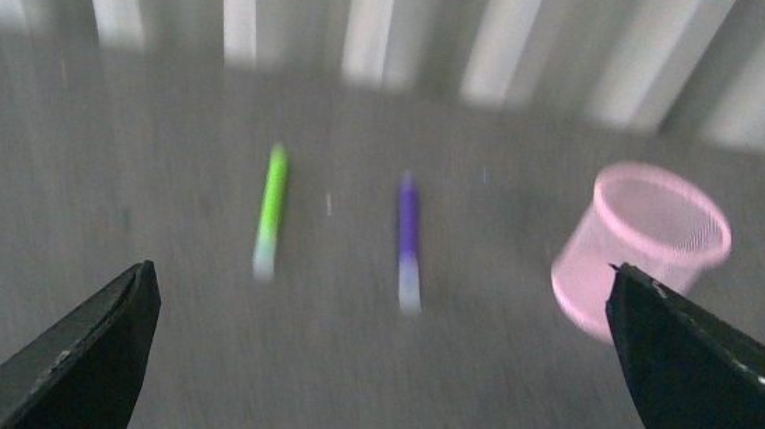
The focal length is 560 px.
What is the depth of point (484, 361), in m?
0.385
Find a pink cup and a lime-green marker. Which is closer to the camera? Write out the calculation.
Pink cup: pixel (649, 220), depth: about 41.6 cm
Lime-green marker: pixel (273, 201), depth: about 47.3 cm
Compare the depths: 41.6 < 47.3
Closer: pink cup
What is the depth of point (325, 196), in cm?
49.8
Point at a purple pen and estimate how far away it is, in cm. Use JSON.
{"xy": [409, 275], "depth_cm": 43.5}
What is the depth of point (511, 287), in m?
0.440
